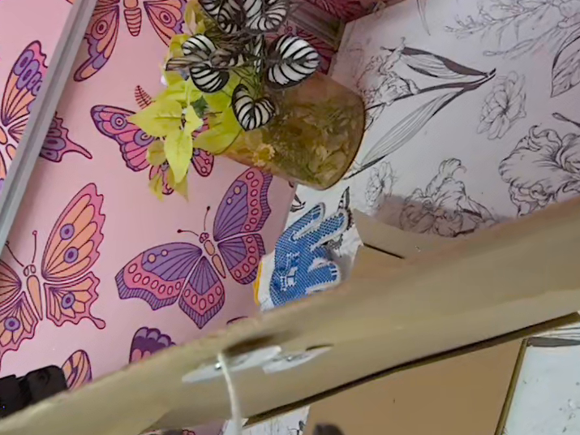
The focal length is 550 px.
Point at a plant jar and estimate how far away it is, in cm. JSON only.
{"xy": [305, 146], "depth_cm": 72.2}
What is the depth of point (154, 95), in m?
0.85
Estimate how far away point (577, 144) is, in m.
0.45
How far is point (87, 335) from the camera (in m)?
0.81
